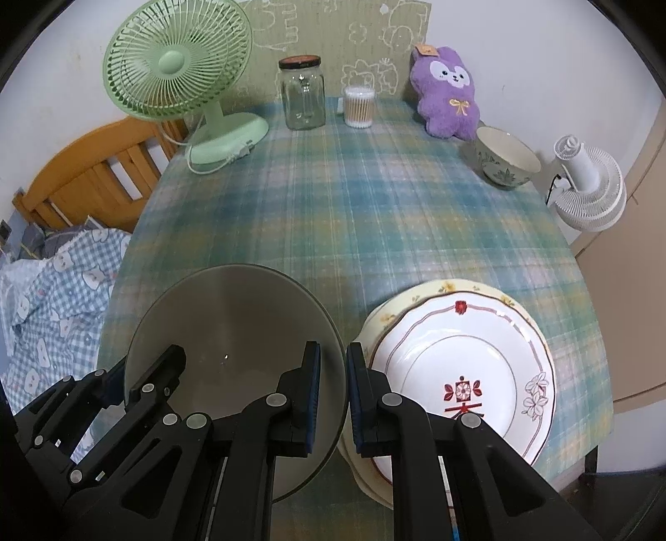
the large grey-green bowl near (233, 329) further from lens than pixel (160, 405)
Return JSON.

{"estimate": true}

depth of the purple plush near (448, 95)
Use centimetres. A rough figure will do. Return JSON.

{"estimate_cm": 34}

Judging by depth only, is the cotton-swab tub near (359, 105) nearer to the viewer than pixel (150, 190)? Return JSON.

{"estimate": true}

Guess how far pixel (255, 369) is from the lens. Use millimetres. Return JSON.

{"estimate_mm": 163}

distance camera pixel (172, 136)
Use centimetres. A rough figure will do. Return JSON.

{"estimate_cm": 45}

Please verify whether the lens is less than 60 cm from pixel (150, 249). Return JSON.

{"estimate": true}

